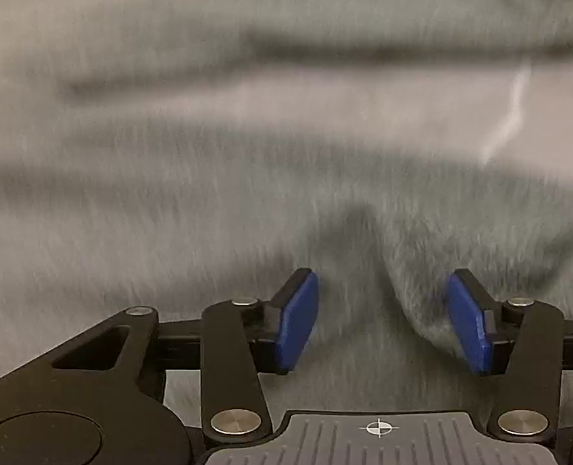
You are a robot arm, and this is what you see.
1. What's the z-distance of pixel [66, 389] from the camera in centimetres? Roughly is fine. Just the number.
7
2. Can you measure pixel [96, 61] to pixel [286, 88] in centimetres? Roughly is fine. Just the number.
15
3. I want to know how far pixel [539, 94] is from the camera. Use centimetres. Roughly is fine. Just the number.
24
